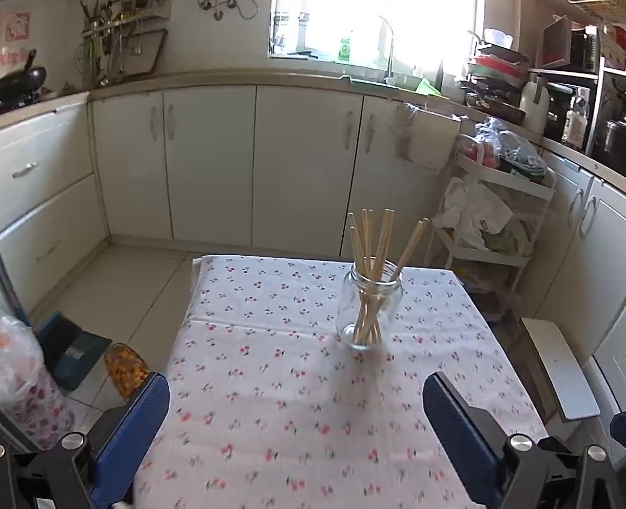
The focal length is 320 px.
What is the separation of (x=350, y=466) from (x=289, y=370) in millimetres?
154

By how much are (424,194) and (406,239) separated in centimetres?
20.2

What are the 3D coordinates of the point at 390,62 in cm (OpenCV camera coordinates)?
(38.6, -94.8, 131.9)

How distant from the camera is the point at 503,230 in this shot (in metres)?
0.944

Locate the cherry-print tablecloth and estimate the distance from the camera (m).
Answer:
[276, 430], 0.314 m

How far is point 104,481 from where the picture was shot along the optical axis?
52mm

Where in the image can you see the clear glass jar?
(368, 306)

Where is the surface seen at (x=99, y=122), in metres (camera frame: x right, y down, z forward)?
(-0.896, -0.597, 1.047)

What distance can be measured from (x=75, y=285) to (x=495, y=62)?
6.865 ft

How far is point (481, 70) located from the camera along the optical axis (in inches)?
43.60

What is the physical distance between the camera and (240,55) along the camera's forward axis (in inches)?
54.28

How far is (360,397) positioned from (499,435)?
0.328 meters

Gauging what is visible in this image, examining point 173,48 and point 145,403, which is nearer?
point 145,403

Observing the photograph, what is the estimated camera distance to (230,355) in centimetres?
40.2

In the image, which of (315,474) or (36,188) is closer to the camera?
(315,474)

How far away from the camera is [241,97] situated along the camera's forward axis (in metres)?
1.025

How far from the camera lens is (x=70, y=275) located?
1066mm

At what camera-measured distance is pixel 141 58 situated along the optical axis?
1.244 metres

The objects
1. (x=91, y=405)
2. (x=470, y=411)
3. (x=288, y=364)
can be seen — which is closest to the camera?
(x=470, y=411)
